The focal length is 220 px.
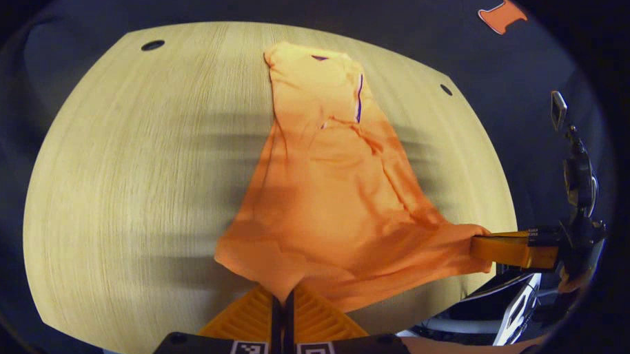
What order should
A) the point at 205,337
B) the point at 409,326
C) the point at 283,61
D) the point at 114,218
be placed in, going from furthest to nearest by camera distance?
the point at 283,61, the point at 409,326, the point at 114,218, the point at 205,337

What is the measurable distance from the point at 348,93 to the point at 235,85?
20.4cm

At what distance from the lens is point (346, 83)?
0.40 meters

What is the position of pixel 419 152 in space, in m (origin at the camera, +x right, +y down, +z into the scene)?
(0.202, -0.055, 0.390)

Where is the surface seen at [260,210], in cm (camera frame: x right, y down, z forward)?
(-6.2, 4.3, 24.4)

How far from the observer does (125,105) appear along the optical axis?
9.67 inches

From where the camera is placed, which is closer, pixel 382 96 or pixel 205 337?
pixel 205 337

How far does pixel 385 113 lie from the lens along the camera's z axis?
0.41m

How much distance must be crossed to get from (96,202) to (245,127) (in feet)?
0.79

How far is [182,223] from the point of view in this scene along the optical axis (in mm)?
210

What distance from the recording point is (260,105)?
1.056 ft

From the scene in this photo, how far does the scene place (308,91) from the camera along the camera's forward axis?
1.161ft

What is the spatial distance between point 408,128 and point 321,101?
19.2cm

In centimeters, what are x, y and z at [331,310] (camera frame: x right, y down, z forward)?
(1.3, 8.5, 10.4)

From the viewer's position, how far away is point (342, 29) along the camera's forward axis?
528 mm

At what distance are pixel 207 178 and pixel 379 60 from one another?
58.5 cm

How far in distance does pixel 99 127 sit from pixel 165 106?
12.3 centimetres

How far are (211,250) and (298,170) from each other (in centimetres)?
15.4

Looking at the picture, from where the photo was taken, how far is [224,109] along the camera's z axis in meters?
0.30

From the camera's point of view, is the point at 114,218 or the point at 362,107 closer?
the point at 114,218

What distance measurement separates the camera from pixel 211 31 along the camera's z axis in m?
0.40

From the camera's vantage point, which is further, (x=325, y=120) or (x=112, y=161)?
(x=325, y=120)

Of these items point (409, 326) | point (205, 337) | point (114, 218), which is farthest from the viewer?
point (409, 326)
